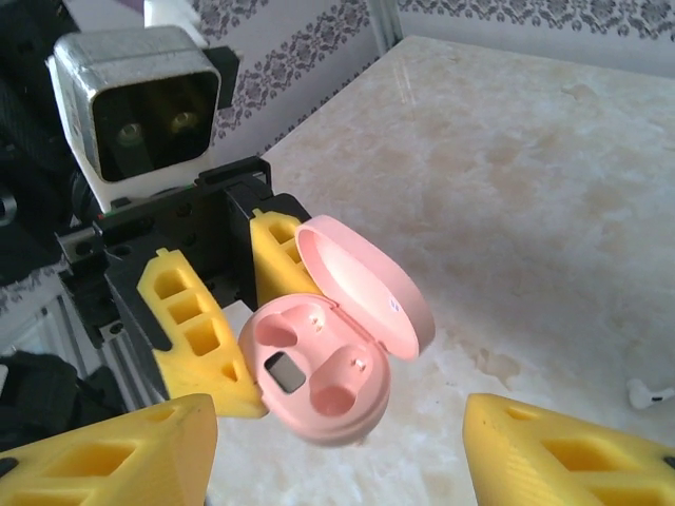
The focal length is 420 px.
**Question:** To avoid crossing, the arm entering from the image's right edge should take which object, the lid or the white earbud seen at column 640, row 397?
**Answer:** The white earbud.

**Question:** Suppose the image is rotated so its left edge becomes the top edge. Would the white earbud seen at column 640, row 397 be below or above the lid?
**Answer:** Below.

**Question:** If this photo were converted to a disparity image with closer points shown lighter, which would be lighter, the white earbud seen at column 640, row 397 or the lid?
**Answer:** The lid.

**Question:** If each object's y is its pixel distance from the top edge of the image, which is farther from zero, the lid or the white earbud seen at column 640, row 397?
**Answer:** The white earbud.

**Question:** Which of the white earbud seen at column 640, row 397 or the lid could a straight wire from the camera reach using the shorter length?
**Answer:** The lid.

